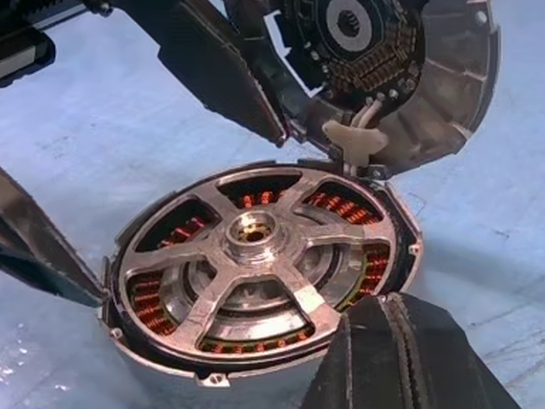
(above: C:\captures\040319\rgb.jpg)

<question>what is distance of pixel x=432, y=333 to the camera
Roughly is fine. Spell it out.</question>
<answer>eighty millimetres</answer>
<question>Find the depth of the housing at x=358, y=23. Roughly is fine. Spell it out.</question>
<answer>one hundred sixty millimetres</answer>
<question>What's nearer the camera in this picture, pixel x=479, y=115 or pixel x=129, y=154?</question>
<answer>pixel x=479, y=115</answer>
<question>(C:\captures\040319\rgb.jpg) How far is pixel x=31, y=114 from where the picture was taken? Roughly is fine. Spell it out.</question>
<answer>three hundred sixty-seven millimetres</answer>
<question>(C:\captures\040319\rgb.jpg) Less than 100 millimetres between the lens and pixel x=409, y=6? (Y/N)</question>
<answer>N</answer>
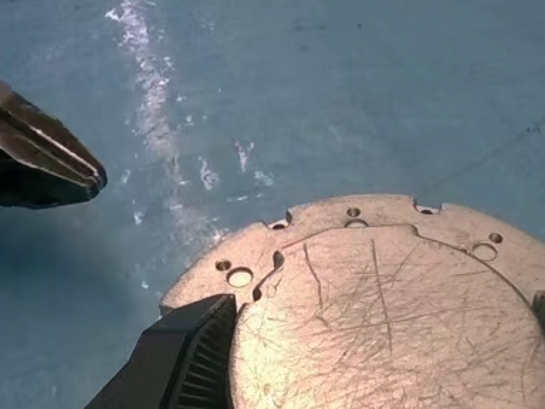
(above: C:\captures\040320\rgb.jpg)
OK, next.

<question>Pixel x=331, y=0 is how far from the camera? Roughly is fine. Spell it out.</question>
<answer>two hundred seventy-six millimetres</answer>
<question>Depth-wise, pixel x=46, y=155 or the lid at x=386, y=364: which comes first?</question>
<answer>the lid at x=386, y=364</answer>
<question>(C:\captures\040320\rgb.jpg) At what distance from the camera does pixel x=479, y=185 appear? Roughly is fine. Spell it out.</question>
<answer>one hundred eighty-five millimetres</answer>
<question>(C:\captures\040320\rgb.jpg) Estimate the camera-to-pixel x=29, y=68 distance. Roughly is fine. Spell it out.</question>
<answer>two hundred forty-nine millimetres</answer>
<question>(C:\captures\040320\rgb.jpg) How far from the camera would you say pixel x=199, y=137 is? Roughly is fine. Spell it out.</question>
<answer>two hundred ten millimetres</answer>
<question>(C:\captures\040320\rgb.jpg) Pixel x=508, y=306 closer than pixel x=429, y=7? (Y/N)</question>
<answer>Y</answer>
